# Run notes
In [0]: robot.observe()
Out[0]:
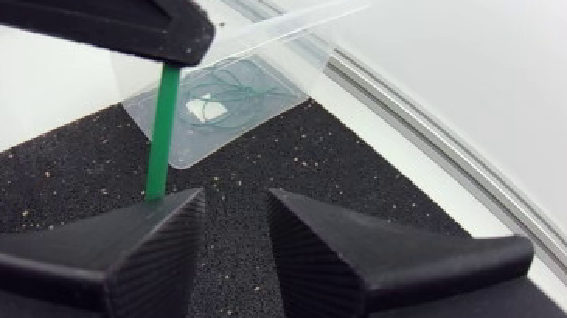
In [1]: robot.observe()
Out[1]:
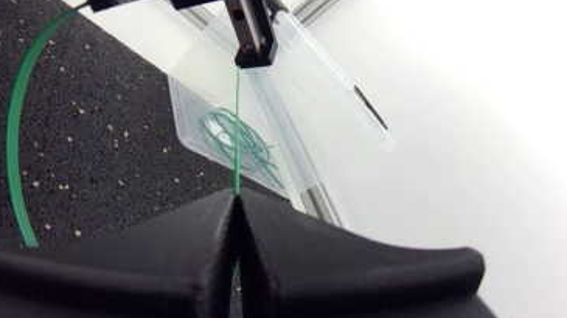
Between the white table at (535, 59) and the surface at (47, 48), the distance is 0.717 meters.
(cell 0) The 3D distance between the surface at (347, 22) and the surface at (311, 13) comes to 0.274 meters.
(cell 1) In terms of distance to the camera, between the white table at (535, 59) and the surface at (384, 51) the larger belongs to the surface at (384, 51).
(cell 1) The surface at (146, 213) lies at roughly 0.271 meters from the camera.
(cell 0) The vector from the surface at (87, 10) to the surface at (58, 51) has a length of 0.519 meters.
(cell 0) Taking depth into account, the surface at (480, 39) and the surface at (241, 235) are 0.393 meters apart.
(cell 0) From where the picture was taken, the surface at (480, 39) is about 0.409 meters away.
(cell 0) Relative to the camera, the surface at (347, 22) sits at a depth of 0.550 meters.
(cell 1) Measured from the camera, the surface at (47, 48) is 0.265 meters away.
